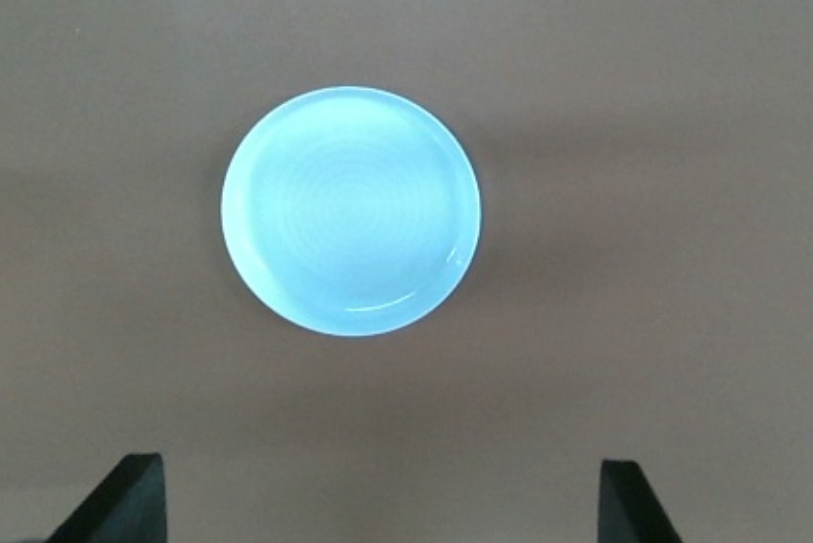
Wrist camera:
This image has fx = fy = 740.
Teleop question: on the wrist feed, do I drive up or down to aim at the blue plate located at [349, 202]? Up
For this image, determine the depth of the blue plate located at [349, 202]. 545mm
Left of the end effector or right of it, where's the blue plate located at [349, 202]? Left
